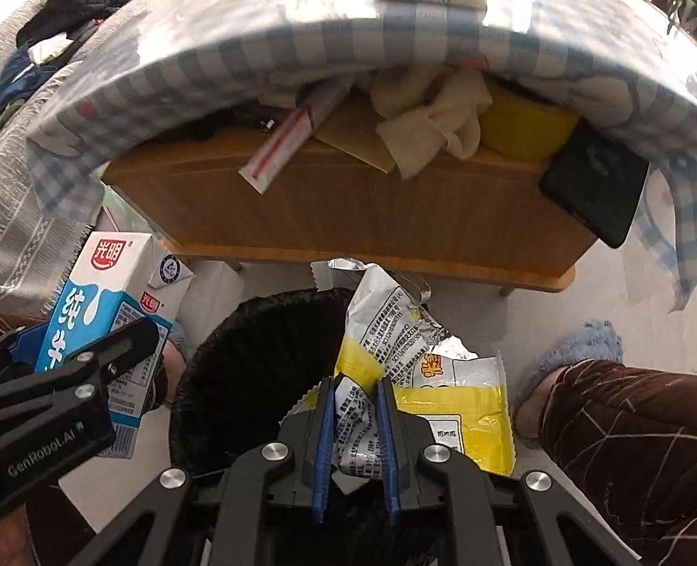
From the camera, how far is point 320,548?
25.8 centimetres

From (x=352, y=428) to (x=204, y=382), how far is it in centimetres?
23.5

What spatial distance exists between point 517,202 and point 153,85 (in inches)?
11.59

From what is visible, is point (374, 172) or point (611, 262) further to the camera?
point (611, 262)

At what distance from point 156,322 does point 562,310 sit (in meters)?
0.605

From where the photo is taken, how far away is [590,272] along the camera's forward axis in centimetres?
52.6

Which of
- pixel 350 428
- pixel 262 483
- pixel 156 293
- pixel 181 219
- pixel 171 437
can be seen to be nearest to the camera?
pixel 262 483

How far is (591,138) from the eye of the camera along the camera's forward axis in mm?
210

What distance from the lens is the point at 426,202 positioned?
28.6 centimetres

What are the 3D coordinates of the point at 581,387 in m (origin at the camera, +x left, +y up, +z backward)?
(-0.246, -0.106, -0.274)

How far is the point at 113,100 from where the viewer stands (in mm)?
165

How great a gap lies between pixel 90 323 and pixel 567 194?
297 mm

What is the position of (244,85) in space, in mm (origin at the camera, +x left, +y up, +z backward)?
(65, 123, -172)

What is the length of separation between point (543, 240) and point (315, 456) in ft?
1.039

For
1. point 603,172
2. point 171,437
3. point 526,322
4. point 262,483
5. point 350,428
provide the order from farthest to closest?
point 526,322, point 171,437, point 603,172, point 350,428, point 262,483

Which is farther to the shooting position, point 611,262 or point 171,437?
point 611,262

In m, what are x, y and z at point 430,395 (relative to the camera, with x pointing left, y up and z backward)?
(-0.031, -0.043, -0.119)

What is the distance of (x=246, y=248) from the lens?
0.437m

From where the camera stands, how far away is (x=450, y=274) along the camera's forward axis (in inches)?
15.16

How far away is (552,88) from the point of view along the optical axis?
146 mm

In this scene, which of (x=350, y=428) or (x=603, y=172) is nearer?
(x=350, y=428)

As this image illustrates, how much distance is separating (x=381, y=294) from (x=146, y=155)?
1.041 feet

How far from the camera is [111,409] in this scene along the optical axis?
0.120 metres
